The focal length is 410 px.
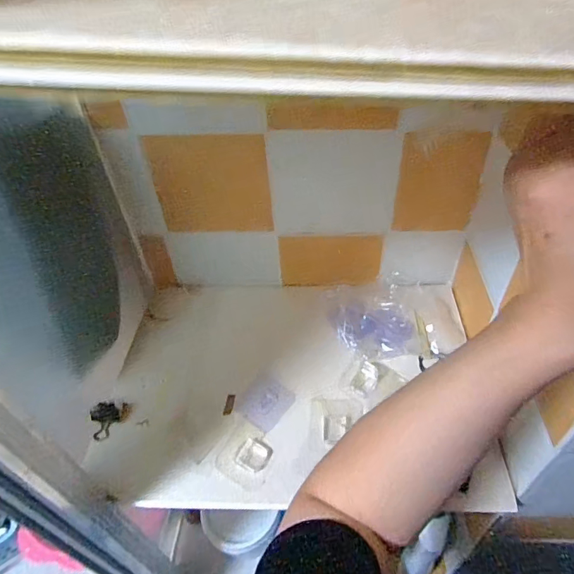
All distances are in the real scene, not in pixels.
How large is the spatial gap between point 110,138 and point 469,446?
1.582ft

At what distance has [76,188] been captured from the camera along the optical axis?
0.45 metres

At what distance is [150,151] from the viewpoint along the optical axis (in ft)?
1.68

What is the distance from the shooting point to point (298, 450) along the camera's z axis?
46.6 centimetres

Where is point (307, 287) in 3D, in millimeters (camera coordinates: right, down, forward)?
(32, -3, 602)

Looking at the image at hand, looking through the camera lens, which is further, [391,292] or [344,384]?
[391,292]

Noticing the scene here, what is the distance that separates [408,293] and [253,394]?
0.24 meters

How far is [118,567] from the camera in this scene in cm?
49.7

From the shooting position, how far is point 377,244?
56.5cm

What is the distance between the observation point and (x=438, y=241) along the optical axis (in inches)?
21.39

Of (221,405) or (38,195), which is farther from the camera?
(221,405)

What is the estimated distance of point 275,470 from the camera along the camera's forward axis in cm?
45.3

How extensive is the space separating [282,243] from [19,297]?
1.025 feet

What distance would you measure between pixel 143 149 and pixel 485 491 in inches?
21.23

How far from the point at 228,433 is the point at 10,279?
0.873ft

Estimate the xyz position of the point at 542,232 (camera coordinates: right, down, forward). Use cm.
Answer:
(12.7, -2.8, 19.1)

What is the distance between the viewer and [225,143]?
518 mm

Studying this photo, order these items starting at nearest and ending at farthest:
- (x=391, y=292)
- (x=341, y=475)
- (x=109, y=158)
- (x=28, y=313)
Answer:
(x=341, y=475)
(x=28, y=313)
(x=109, y=158)
(x=391, y=292)

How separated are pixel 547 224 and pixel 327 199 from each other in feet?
1.28

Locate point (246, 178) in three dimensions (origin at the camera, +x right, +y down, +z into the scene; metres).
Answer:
(-0.053, -0.152, 0.550)

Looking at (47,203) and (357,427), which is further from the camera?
(47,203)

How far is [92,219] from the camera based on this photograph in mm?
482

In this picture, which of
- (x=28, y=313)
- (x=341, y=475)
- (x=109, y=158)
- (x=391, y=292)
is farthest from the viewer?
(x=391, y=292)
